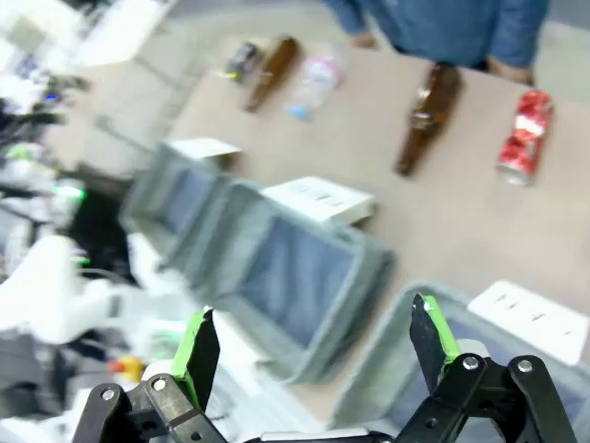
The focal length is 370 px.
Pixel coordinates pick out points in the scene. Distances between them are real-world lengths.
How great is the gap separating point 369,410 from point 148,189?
0.65 metres

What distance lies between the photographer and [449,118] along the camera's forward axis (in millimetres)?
526

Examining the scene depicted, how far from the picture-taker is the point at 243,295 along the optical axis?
0.57 meters

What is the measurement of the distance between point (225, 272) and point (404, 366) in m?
0.32

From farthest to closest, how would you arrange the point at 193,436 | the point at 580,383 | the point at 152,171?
1. the point at 152,171
2. the point at 580,383
3. the point at 193,436

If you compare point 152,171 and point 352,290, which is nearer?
point 352,290

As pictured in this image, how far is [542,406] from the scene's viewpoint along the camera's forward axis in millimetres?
68

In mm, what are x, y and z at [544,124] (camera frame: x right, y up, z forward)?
(339, 134, 405)

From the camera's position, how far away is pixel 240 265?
0.59 m

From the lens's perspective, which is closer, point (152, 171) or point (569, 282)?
point (569, 282)

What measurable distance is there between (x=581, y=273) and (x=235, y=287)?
0.50 m

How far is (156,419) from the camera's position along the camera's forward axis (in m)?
0.09

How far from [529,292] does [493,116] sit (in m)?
0.27

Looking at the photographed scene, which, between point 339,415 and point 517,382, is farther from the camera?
point 339,415

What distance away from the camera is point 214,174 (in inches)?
23.74

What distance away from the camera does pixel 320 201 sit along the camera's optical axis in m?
0.47

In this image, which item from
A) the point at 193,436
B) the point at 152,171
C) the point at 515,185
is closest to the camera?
the point at 193,436

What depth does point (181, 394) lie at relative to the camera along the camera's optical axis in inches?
3.57

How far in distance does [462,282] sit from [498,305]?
0.10 m

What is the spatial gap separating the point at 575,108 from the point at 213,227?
0.58 meters

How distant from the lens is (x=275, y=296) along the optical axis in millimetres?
543

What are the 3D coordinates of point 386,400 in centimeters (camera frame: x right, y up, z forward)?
(10.8, -20.9, 38.5)

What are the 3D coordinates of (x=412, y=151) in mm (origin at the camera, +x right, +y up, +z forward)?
(173, 103, 516)
